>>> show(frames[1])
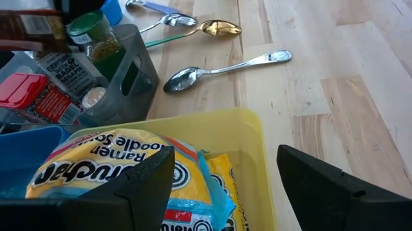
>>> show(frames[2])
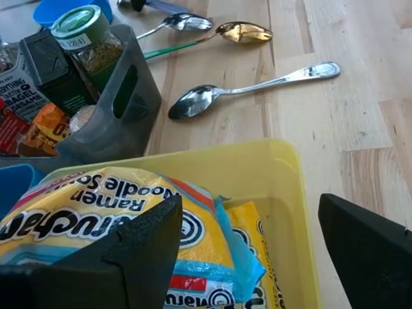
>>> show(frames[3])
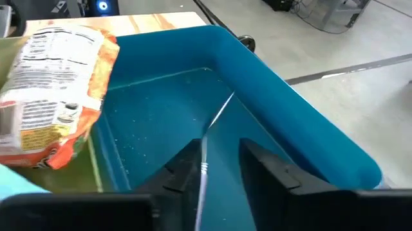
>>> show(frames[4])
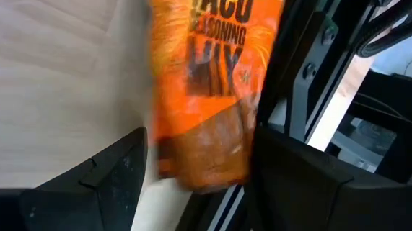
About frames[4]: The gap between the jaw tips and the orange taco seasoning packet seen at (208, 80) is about 3.4 cm.
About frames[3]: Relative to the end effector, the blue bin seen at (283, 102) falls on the right.
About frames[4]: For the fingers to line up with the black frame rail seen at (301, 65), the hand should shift 5.0 cm right.
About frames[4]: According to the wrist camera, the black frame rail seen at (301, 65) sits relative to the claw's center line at 3.0 cm up.
